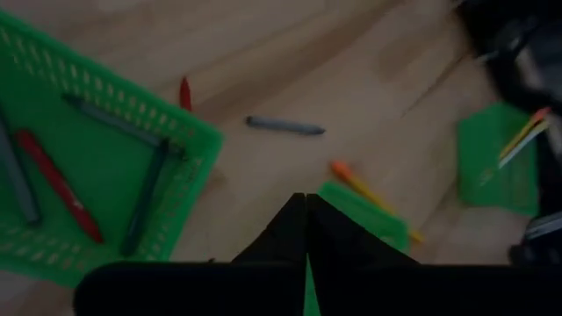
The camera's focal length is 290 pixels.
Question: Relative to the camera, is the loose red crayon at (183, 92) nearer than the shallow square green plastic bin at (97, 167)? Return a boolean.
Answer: False

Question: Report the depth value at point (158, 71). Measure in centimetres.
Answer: Looks like 23.4 cm.

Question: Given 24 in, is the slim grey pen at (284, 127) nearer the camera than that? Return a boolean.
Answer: True

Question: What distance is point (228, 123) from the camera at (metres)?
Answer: Maybe 0.260 m.

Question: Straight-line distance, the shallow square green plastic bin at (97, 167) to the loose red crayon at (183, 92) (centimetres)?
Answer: Straight line: 8.8 cm.

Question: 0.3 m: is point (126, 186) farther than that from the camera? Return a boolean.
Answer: False

